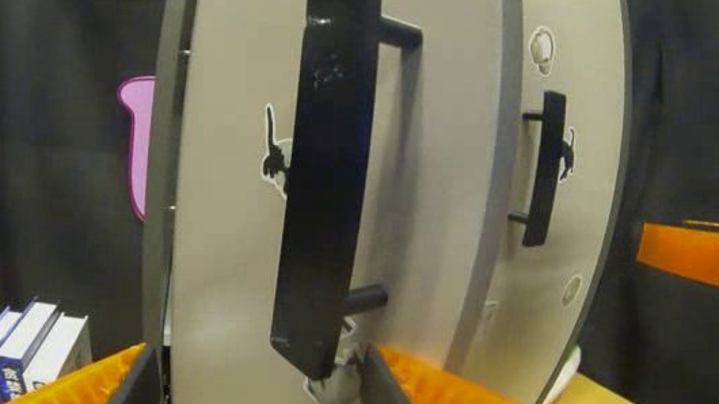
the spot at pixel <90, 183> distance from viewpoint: 55.0 centimetres
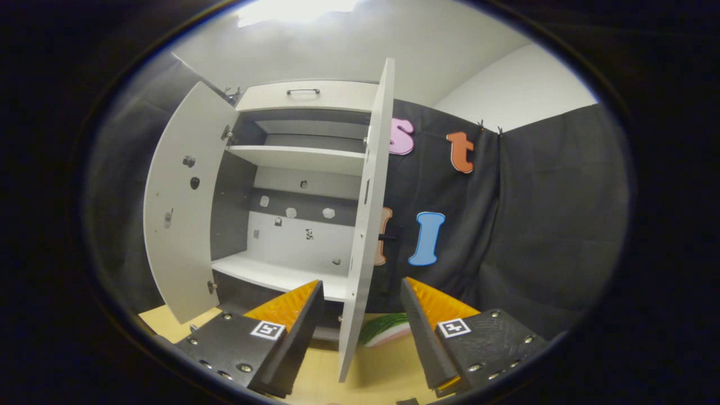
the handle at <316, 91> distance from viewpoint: 45.5 centimetres
